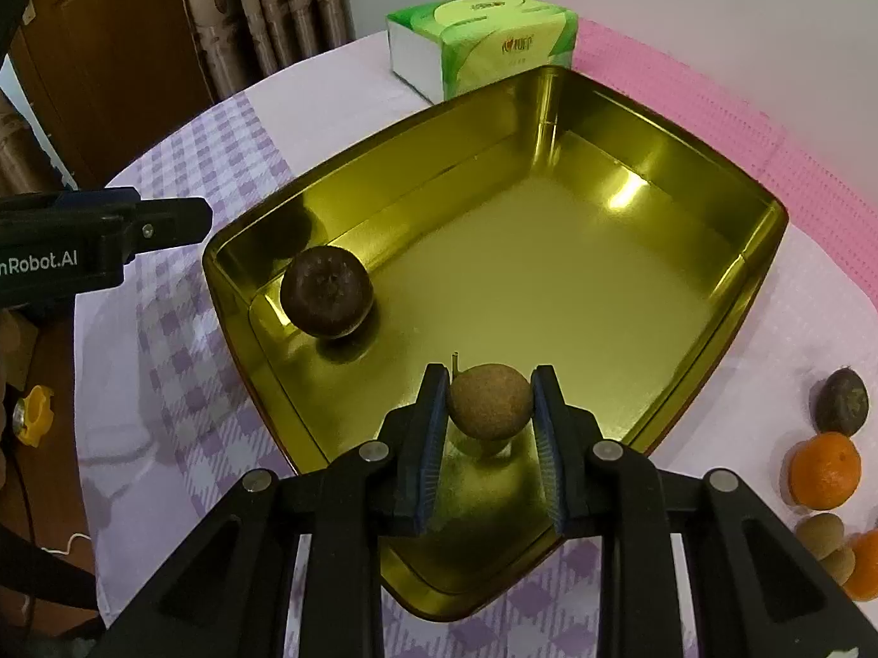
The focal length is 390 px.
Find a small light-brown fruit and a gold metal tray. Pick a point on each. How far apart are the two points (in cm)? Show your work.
Small light-brown fruit: at (490, 405), depth ≈ 10.5 cm
Gold metal tray: at (586, 253), depth ≈ 19.8 cm
Offset in the image plane ≈ 6.9 cm
Depth offset = 19.8 − 10.5 = 9.3 cm
Distance = √(offset in the image plane² + depth offset²) = √(6.9² + 9.3²) = 11.6 cm
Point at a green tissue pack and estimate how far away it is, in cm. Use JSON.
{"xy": [485, 43], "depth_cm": 24.4}
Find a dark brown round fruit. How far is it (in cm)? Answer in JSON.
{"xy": [325, 291], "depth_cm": 15.4}
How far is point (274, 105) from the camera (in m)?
0.293
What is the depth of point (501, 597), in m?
0.110
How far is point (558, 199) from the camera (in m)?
0.219
